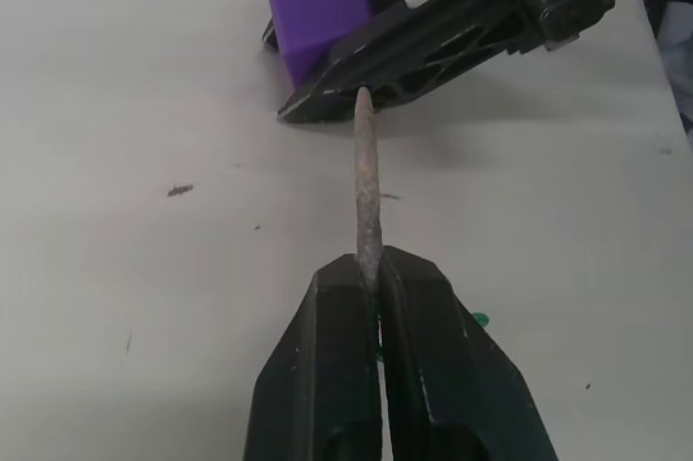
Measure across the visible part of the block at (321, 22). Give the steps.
Physical size ≈ 3.1 cm
Opposite edges: (277, 39), (369, 4)
Apparent size = √((369 − 277)² + (39 − 4)²) = 98 px
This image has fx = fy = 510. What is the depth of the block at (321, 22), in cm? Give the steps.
Distance from the camera = focal length × physical size / apparent size = 510 × 3.1 / 98 = 16.1 cm
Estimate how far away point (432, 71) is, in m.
0.150
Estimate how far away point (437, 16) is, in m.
0.139
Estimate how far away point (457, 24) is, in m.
0.139
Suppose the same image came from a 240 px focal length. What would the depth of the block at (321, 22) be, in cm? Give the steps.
Distance from the camera = focal length × physical size / apparent size = 240 × 3.1 / 98 = 7.6 cm
